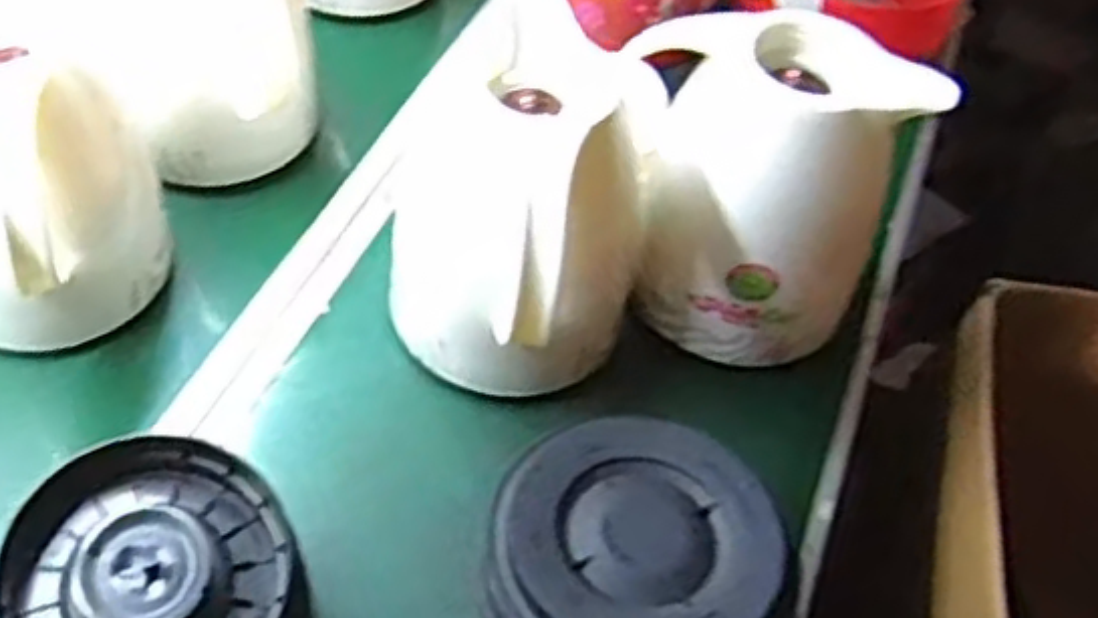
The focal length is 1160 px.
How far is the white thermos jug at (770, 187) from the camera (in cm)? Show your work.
Opposite edges: (788, 7), (786, 365)
Physical span ≈ 21.4 cm
Span in pixels = √((788 − 786)² + (365 − 7)²) = 358 px
Distance from the camera = focal length × physical span ÷ span in pixels = 1160 × 21.4 ÷ 358 = 69.3 cm
